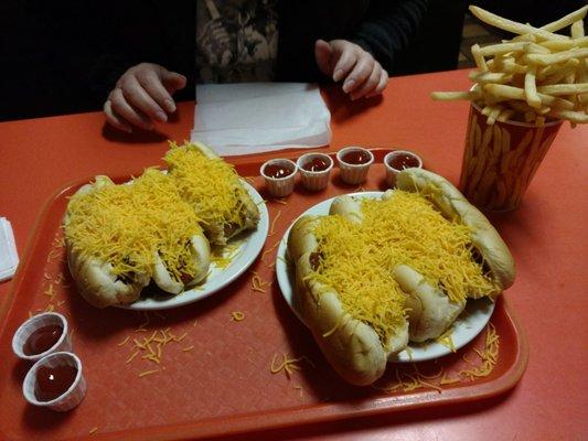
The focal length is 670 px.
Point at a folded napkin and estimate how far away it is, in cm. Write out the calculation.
Pixel: (260, 117)
Edges: (194, 117), (330, 117)
Apparent span = 330 - 194 = 136 px
Real span ~ 15.6 cm
Depth = focal length * real span / apparent span = 670 * 15.6 / 136 = 76.9 cm
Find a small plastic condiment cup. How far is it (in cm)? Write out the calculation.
Pixel: (66, 396)
Edges: (22, 390), (83, 377)
Apparent span = sqrt((83 - 22)**2 + (390 - 377)**2) = 62 px
Real span ~ 4.5 cm
Depth = focal length * real span / apparent span = 670 * 4.5 / 62 = 48.6 cm
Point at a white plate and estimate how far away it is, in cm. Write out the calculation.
Pixel: (415, 351)
Edges: (278, 247), (470, 340)
Apparent span = sqrt((470 - 278)**2 + (340 - 247)**2) = 213 px
Real span ~ 16.8 cm
Depth = focal length * real span / apparent span = 670 * 16.8 / 213 = 52.8 cm
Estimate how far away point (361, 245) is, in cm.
52.9
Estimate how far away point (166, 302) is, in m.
0.547
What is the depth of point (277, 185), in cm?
66.7
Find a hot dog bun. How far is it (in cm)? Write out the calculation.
Pixel: (332, 315)
Edges: (290, 232), (374, 379)
Apparent span = sqrt((374 - 290)**2 + (379 - 232)**2) = 169 px
Real span ~ 12.4 cm
Depth = focal length * real span / apparent span = 670 * 12.4 / 169 = 49.2 cm
